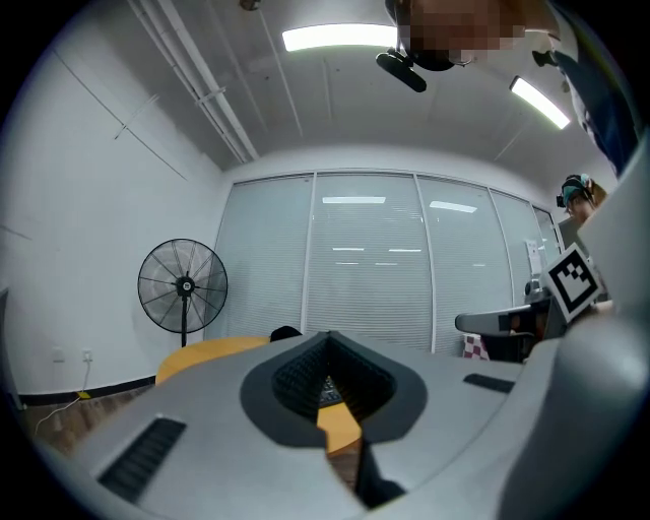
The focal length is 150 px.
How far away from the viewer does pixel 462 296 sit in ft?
3.533

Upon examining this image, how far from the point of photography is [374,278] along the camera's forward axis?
1213 mm

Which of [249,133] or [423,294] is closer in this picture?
[423,294]

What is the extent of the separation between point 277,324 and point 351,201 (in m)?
1.300

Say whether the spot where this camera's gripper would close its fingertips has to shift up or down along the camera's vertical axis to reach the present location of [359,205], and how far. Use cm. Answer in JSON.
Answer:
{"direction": "up", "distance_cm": 56.6}

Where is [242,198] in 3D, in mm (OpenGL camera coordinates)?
(-981, 707, -1560)

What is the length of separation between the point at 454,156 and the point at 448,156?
4.54 inches

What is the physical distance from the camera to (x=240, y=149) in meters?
1.500

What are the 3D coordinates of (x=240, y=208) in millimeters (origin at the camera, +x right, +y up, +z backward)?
(-975, 572, -1528)

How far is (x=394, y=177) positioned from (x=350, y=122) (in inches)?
44.12

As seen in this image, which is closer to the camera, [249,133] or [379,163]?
[379,163]

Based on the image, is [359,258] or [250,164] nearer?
[359,258]

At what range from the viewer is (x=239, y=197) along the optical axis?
1.571 meters

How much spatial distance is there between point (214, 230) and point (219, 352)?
1.398 meters

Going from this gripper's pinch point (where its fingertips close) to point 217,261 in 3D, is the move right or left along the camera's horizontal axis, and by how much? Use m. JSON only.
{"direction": "left", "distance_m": 0.987}

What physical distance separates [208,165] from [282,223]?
133.1 cm

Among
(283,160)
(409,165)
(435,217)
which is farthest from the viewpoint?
(283,160)

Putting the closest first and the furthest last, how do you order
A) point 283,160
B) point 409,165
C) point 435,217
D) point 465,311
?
point 465,311, point 435,217, point 409,165, point 283,160

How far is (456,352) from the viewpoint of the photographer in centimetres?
96.2

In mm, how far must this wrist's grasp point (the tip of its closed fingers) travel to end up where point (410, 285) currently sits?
1265

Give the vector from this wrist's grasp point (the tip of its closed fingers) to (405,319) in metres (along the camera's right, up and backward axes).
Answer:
(0.621, -0.427, -0.995)

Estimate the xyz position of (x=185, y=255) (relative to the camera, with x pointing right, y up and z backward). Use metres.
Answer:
(-1.158, 0.035, -0.981)

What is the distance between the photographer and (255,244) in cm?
140.0

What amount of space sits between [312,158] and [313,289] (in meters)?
1.449

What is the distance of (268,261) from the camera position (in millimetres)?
1344

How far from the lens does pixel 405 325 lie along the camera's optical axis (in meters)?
1.094

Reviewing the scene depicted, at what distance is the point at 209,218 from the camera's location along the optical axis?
1.510m
